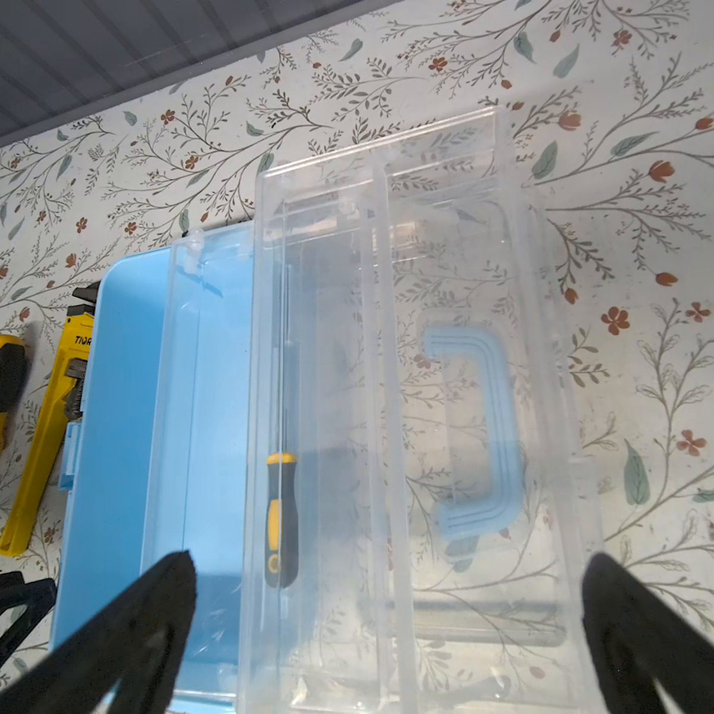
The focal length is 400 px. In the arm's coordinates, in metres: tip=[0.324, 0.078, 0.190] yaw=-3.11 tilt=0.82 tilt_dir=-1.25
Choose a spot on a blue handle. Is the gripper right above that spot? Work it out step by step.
Blue handle: at (499, 432)
Spot straight below the gripper: (464, 518)
Gap right in the picture ≈ 0.027 m
Gap up in the picture ≈ 0.049 m
Picture right, in the arm's axes = (cos(yaw), sin(yaw)) = (cos(-3.11), sin(-3.11)) = (-1.000, -0.032)
Picture up, in the arm's axes = (-sin(yaw), cos(yaw)) = (0.032, -1.000)
Move = gap right × picture right + gap up × picture up = 0.027 × (-1.000, -0.032) + 0.049 × (0.032, -1.000) = (-0.025, -0.050) m
New position = tip + move = (0.324, 0.078) + (-0.025, -0.050) = (0.299, 0.028) m
Distance to move = √((-0.025)² + (-0.050)²) = 0.056 m
Lined up (within 0.02 m)? 0.056 ≥ 0.02, so no
